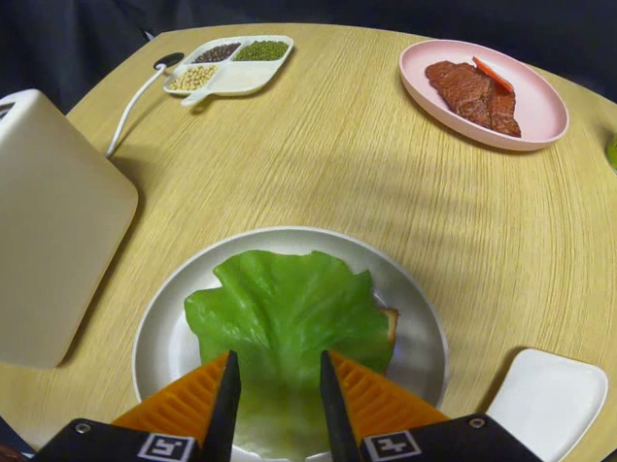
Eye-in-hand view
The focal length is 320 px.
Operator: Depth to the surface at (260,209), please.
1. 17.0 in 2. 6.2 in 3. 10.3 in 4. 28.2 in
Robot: 3
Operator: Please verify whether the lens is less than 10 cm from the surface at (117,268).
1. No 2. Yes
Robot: 1
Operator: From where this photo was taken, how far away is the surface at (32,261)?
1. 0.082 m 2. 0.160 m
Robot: 2
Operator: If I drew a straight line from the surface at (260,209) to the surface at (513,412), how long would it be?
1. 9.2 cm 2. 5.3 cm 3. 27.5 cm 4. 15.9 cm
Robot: 3
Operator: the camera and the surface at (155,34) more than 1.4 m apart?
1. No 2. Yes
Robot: 1
